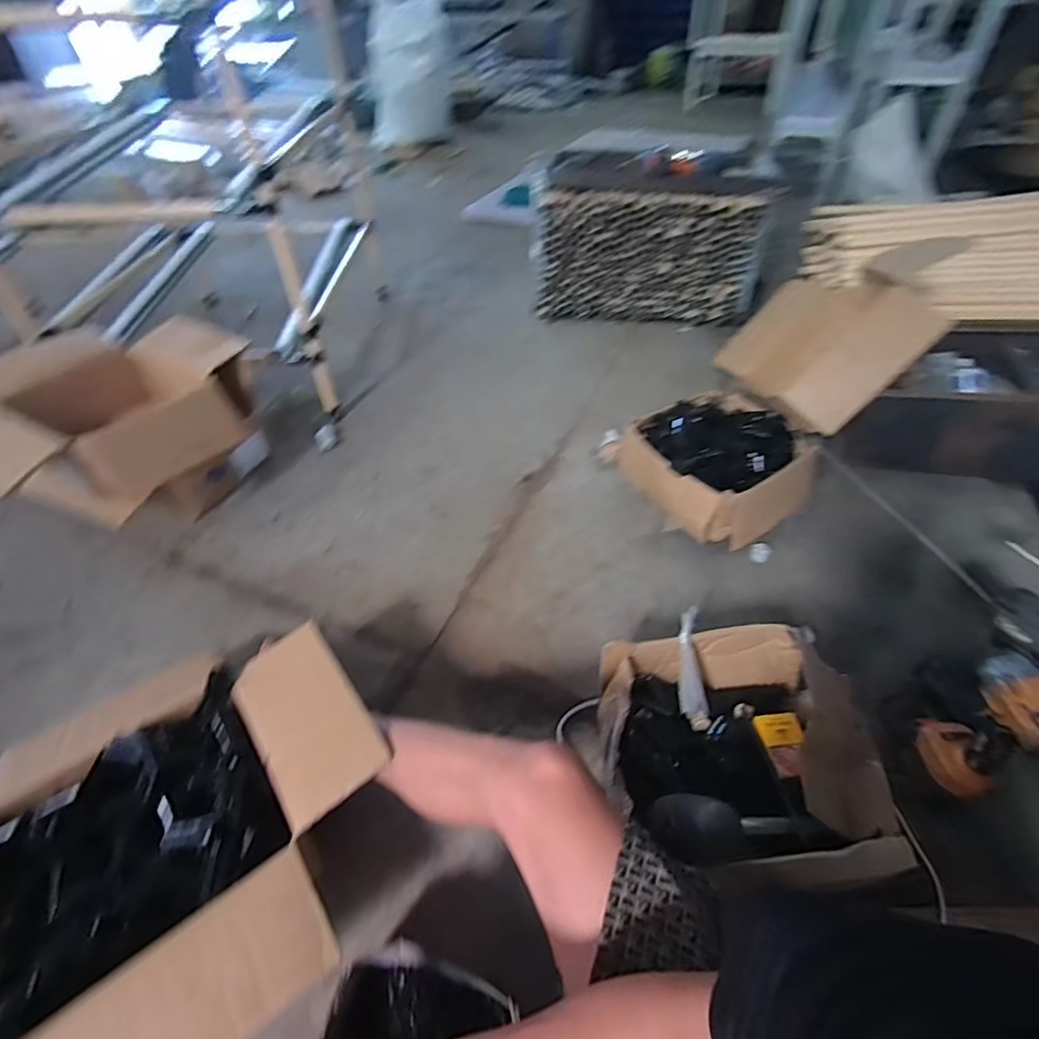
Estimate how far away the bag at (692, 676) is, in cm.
82.3
